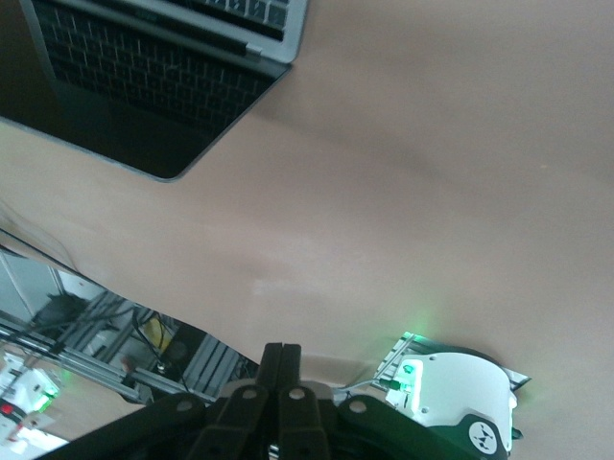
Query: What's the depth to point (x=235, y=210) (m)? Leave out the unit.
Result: 0.501
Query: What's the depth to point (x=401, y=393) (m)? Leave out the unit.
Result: 0.615
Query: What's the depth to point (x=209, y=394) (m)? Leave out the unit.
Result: 1.336
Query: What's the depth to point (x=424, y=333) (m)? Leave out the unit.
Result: 0.554
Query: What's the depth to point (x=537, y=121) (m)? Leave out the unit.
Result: 0.324
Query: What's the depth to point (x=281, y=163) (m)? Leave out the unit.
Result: 0.429
